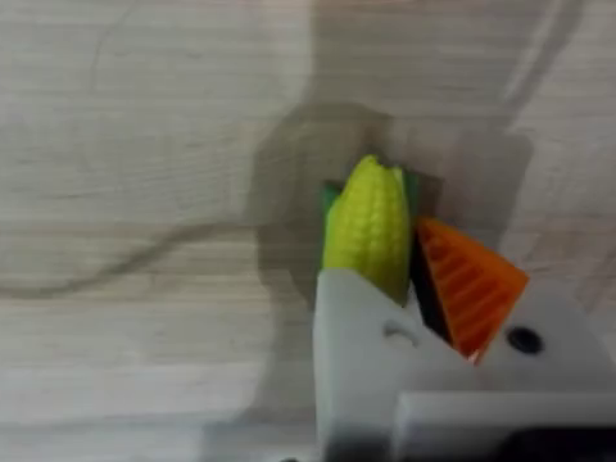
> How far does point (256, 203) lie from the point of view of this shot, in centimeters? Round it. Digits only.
18
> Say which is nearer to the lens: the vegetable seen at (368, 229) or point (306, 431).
vegetable seen at (368, 229)
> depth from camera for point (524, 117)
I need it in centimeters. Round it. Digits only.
18
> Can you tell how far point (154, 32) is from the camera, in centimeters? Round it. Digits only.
15
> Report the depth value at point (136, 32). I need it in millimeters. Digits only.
145
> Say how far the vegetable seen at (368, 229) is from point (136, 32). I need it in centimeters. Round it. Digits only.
10
